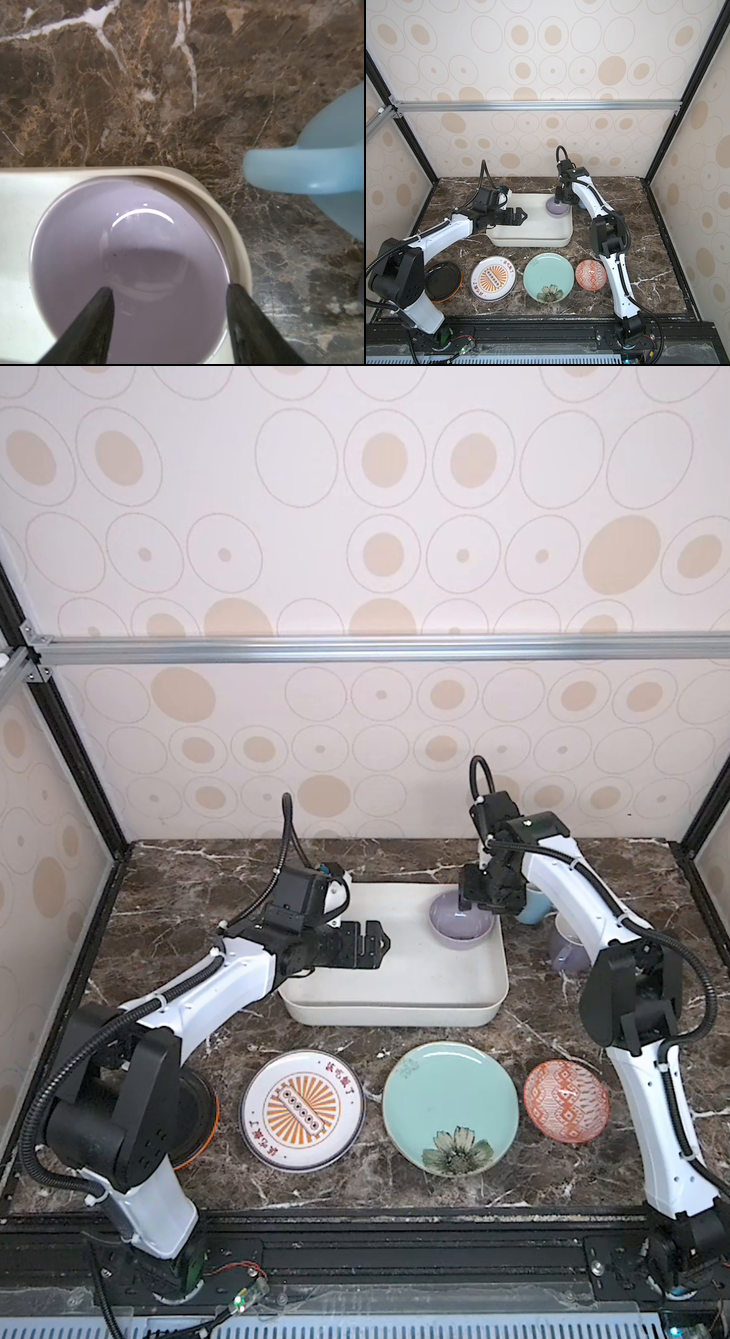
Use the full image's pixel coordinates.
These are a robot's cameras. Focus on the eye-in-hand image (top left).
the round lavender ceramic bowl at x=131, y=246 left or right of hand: Left
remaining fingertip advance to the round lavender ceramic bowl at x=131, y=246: 0.051 metres
